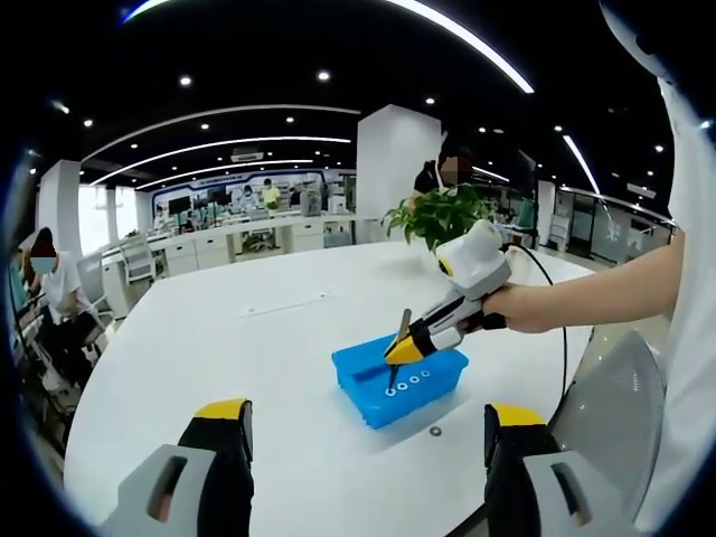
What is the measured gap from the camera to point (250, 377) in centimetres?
33.2

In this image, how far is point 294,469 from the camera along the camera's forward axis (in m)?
0.20

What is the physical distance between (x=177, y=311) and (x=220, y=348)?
295 mm

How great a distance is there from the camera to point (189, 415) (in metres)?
0.23

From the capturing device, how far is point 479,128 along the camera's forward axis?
9.904 ft

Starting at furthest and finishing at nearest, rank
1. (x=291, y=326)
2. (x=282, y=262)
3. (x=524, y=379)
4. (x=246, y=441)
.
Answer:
(x=282, y=262) → (x=291, y=326) → (x=524, y=379) → (x=246, y=441)

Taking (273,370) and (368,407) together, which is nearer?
(368,407)

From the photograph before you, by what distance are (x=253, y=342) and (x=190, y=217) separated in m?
5.25

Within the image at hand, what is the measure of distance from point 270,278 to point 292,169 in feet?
16.84

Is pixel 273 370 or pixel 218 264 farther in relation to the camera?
pixel 218 264

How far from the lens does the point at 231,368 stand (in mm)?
345

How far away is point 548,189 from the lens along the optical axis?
4.30m

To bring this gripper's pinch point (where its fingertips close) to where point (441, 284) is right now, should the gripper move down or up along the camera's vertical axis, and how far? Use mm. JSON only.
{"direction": "up", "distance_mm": 74}

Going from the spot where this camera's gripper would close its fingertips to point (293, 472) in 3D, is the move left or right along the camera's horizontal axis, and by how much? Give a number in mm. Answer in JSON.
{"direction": "left", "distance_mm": 90}

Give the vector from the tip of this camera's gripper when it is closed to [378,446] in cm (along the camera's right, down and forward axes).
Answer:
(0.5, 12.9, 12.1)

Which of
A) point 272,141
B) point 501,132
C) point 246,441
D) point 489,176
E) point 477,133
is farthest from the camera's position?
point 489,176

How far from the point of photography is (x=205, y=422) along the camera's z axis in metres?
0.07

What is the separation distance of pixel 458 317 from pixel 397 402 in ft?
0.40

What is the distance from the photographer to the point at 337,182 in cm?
513.7

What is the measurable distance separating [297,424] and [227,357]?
0.695 ft

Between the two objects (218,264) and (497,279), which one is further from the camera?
(218,264)

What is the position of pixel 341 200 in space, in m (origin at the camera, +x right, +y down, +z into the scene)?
(-0.460, -1.361, 3.433)

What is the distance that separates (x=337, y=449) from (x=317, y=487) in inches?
2.28

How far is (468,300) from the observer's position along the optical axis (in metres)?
0.26

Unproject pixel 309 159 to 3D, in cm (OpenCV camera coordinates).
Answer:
(-146.3, -304.9, 480.3)

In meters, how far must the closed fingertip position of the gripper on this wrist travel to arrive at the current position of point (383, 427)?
0.19

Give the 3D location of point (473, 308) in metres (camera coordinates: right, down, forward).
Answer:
(0.110, 0.020, 0.237)
